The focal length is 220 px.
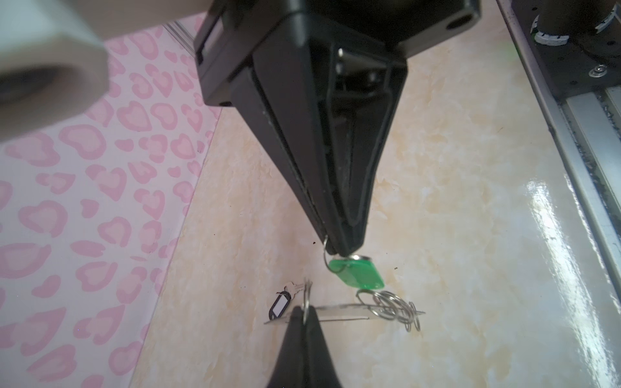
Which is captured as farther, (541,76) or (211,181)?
(211,181)

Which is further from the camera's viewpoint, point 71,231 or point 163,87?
point 163,87

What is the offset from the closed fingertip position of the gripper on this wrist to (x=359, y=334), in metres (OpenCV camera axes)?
(0.074, 0.114, 0.180)

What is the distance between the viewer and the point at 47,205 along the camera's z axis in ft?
1.339

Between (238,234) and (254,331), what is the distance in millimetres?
177

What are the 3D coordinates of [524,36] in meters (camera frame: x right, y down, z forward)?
(0.320, -0.212, 0.312)

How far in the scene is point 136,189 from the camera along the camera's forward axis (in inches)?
21.02

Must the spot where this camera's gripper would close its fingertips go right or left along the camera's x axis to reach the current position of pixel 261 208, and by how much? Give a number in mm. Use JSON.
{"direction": "left", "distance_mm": 83}

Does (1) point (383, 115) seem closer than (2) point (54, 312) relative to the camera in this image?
Yes

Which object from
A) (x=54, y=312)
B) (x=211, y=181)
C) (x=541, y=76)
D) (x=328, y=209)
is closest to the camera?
(x=328, y=209)

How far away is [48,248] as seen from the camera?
1.321 ft

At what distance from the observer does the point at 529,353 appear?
0.199 m

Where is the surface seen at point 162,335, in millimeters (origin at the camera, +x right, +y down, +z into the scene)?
(-292, 279, 457)

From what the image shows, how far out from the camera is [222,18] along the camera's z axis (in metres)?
0.077

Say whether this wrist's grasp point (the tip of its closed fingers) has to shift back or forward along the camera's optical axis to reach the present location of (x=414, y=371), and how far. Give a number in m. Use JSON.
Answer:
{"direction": "forward", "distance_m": 0.140}

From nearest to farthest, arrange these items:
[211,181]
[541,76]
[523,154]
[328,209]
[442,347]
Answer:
[328,209] → [442,347] → [523,154] → [541,76] → [211,181]

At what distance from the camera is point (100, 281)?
457mm

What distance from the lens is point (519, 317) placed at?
210 millimetres

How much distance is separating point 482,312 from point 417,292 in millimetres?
60

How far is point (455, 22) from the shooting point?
72mm

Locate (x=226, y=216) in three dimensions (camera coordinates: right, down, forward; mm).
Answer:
(-175, 49, 504)

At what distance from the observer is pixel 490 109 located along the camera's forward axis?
0.979 feet

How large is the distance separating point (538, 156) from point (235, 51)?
34.6 centimetres

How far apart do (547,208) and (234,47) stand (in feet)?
1.083

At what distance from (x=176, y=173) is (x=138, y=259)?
0.225 meters

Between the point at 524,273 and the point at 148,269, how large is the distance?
2.245 feet

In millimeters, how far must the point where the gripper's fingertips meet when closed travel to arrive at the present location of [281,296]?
273
